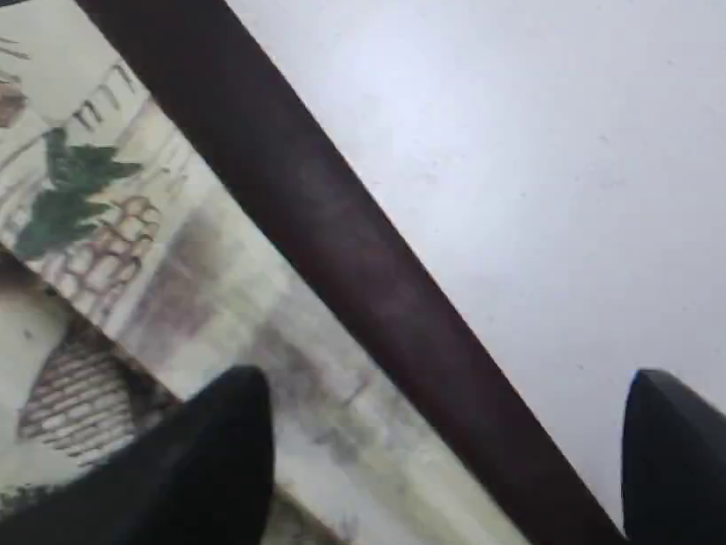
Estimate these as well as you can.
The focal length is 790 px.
the maroon guard seen at column 317, row 224 distance from lens ... 19.1 cm
the point at column 564, row 274 distance from lens ... 18.6 cm
the point at column 641, row 85 distance from lens ... 19.4 cm
the point at column 168, row 58 distance from lens ... 20.1 cm
the point at column 537, row 76 distance from lens ... 19.7 cm
the point at column 630, row 203 distance from lens ... 18.8 cm
distance camera to the point at column 262, row 28 ... 20.3 cm
